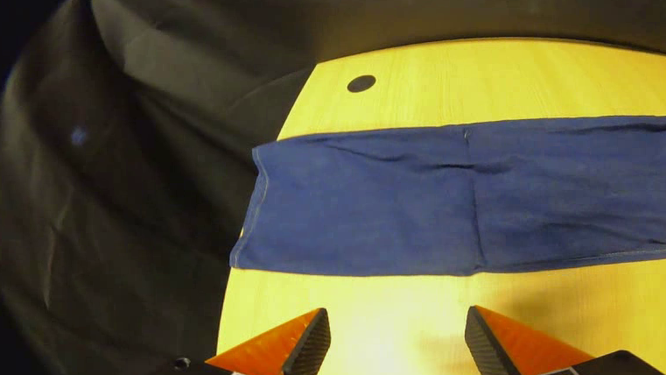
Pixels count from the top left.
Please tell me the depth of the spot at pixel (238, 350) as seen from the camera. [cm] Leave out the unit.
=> 9.0
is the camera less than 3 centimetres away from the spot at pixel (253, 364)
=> No
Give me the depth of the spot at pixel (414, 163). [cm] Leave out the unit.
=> 26.8
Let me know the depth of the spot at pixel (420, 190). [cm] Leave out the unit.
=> 25.5
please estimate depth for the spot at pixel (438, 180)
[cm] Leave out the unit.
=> 25.1
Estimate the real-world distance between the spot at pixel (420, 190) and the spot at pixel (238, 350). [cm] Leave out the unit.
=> 21.8
